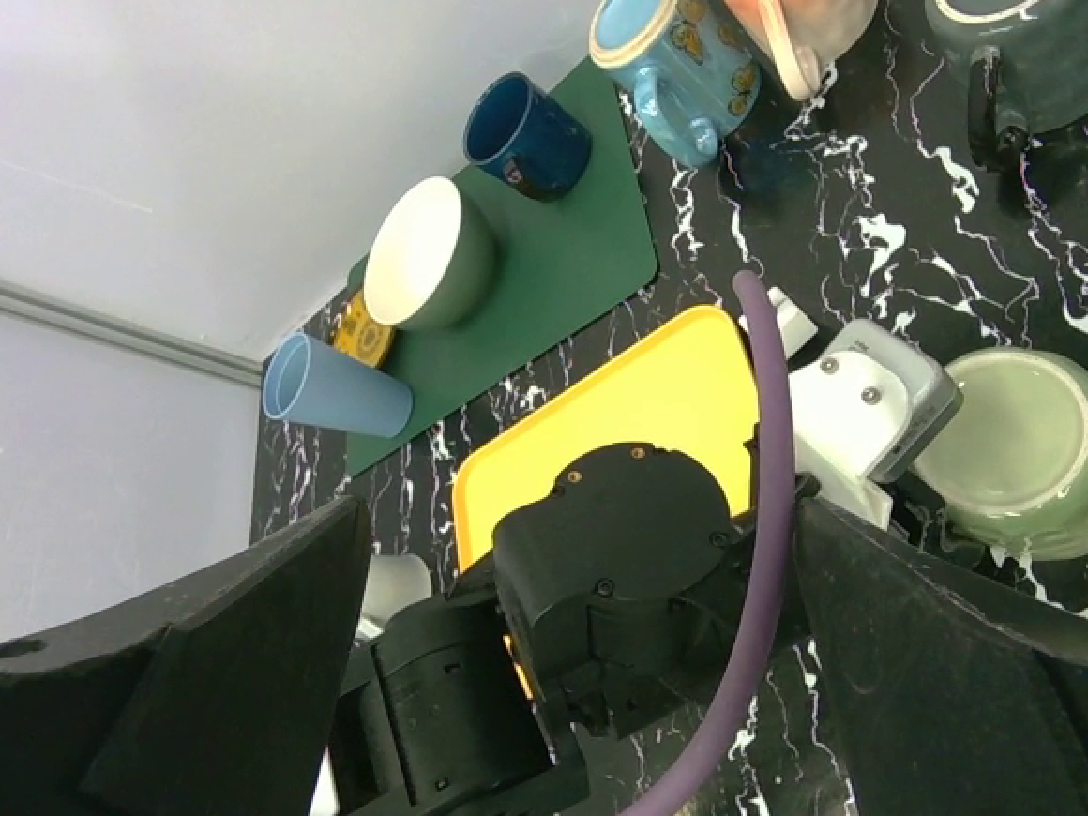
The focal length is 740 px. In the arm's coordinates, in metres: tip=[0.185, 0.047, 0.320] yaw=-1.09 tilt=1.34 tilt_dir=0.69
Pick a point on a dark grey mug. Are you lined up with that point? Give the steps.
Dark grey mug: at (1042, 42)
Going straight down, the gripper lands at: (1010, 632)
Offset right in the image ~ 0.089 m
Offset up in the image ~ 0.268 m
Image right, in the arm's axes = (cos(yaw), sin(yaw)) = (cos(-1.09), sin(-1.09)) = (0.462, -0.887)
Image up, in the arm's axes = (-sin(yaw), cos(yaw)) = (0.887, 0.462)
Move = offset right * image right + offset up * image up = 0.089 * (0.462, -0.887) + 0.268 * (0.887, 0.462) = (0.279, 0.045) m
Goal = tip + move = (0.185, 0.047) + (0.279, 0.045) = (0.464, 0.092) m
Distance to move = sqrt(0.279**2 + 0.045**2) = 0.283 m
Lined up (within 0.02 m)? 0.283 >= 0.02, so no
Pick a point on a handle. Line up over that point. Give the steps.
Handle: at (687, 139)
Going straight down, the gripper lands at: (1010, 632)
Offset right in the image ~ -0.126 m
Offset up in the image ~ 0.350 m
Image right, in the arm's axes = (cos(yaw), sin(yaw)) = (cos(-1.09), sin(-1.09)) = (0.462, -0.887)
Image up, in the arm's axes = (-sin(yaw), cos(yaw)) = (0.887, 0.462)
Move = offset right * image right + offset up * image up = -0.126 * (0.462, -0.887) + 0.350 * (0.887, 0.462) = (0.252, 0.273) m
Goal = tip + move = (0.185, 0.047) + (0.252, 0.273) = (0.437, 0.320) m
Distance to move = sqrt(0.252**2 + 0.273**2) = 0.372 m
Already lined up (within 0.02 m)? 0.372 >= 0.02, so no
